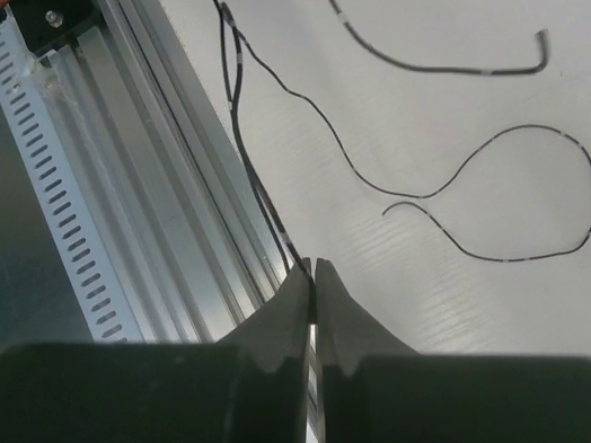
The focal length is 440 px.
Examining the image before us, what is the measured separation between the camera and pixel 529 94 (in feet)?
0.971

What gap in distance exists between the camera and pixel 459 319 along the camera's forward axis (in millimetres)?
287

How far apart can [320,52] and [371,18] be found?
0.149ft

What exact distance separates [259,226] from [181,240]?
0.207 feet

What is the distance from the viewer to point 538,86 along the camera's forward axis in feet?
0.969

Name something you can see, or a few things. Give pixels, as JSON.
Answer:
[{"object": "cables", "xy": [483, 72]}]

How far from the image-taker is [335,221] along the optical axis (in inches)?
12.40

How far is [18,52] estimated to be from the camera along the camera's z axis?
0.399 metres

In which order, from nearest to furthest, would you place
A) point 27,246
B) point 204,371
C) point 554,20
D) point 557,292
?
1. point 204,371
2. point 557,292
3. point 554,20
4. point 27,246

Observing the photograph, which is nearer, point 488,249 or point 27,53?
point 488,249

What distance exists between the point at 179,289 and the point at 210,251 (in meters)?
0.036

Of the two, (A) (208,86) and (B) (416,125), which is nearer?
(B) (416,125)

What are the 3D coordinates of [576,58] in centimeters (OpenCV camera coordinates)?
(19.3, -11.3, 29.2)

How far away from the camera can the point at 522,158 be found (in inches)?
11.47

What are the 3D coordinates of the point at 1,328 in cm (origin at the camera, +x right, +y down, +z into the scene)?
(-23.9, 8.7, 36.5)

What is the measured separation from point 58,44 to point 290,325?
0.399m

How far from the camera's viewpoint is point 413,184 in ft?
1.002

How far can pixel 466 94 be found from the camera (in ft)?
1.002
